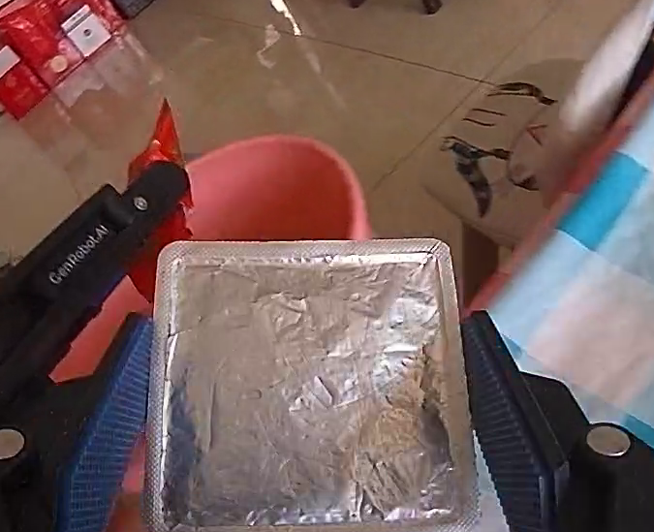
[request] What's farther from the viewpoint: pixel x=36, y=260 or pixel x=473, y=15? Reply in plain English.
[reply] It would be pixel x=473, y=15.
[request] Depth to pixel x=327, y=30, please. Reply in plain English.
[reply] Somewhere near 1.59 meters.
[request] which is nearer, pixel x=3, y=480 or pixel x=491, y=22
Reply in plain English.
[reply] Closer: pixel x=3, y=480
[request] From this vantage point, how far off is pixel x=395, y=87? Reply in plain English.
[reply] 1.26 meters.
